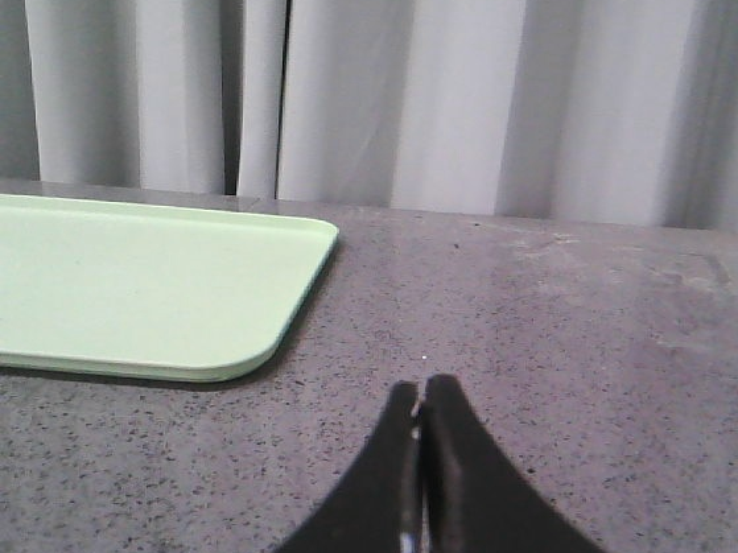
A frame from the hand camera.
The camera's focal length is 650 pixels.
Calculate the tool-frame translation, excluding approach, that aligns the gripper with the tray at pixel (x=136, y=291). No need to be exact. 19 cm left and 10 cm down
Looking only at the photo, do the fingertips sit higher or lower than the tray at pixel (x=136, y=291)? lower
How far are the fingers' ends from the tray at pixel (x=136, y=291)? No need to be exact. 36 cm
